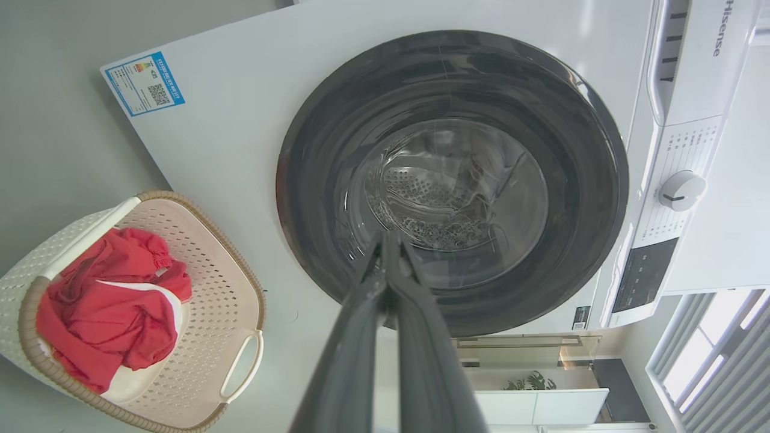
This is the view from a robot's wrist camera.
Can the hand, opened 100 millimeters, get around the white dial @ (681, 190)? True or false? true
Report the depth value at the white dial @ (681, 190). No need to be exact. 15 inches
